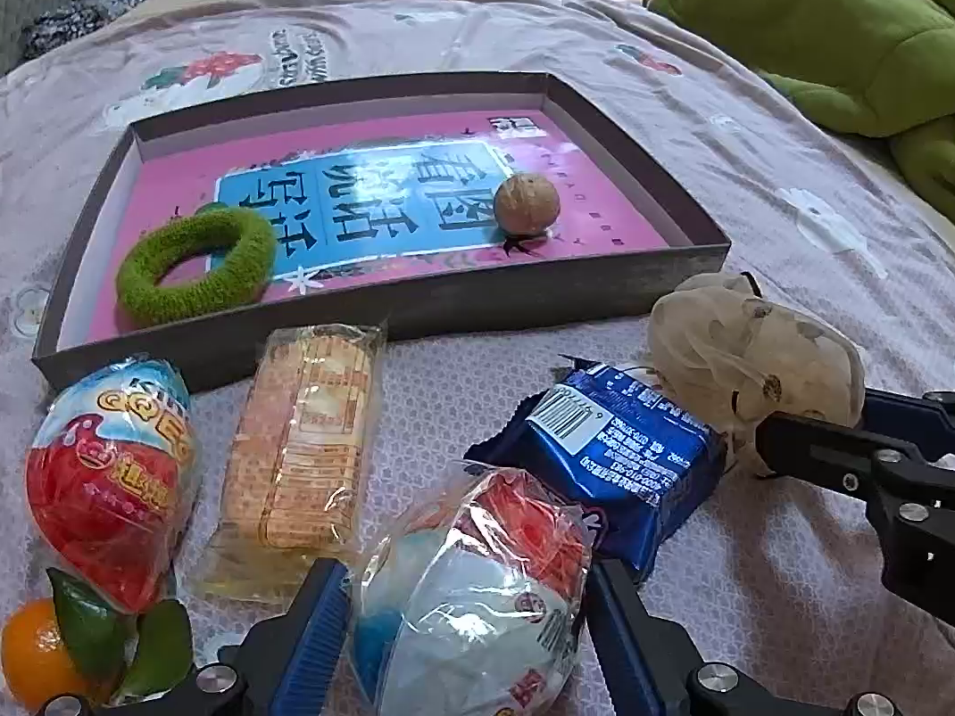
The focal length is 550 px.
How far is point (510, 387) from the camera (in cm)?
19.8
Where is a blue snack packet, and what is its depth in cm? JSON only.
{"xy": [608, 451], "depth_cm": 15.3}
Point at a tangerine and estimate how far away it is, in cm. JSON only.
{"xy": [37, 656], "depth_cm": 10.3}
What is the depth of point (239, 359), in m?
0.19
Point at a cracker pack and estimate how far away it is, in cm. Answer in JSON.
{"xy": [300, 460], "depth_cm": 14.7}
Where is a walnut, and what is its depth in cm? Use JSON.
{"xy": [527, 203], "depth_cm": 23.7}
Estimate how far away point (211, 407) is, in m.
0.19
